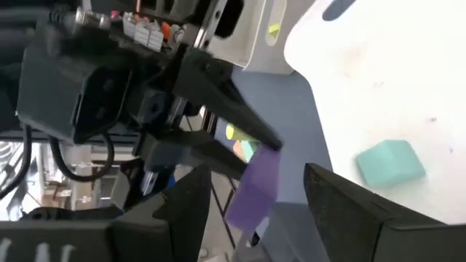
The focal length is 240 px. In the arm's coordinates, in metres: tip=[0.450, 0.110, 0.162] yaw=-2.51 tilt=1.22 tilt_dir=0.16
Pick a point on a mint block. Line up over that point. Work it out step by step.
Mint block: pixel (390, 161)
Where the gripper would land: (449, 164)
Error right in the image: about -0.022 m
Error up in the image: about 0.001 m
Image right, in the arm's axes = (cos(yaw), sin(yaw)) = (cos(-2.51), sin(-2.51)) = (-0.807, -0.590)
Image up, in the arm's axes = (-sin(yaw), cos(yaw)) = (0.590, -0.807)
Move = error right * image right + error up * image up = -0.022 * (-0.807, -0.590) + 0.001 * (0.590, -0.807) = (0.018, 0.012) m
New position = tip + move = (0.450, 0.110) + (0.018, 0.012) = (0.468, 0.122) m
Distance to move = sqrt(0.018^2 + 0.012^2) = 0.022 m
Lined up already (within 0.02 m)? 0.022 >= 0.02, so no
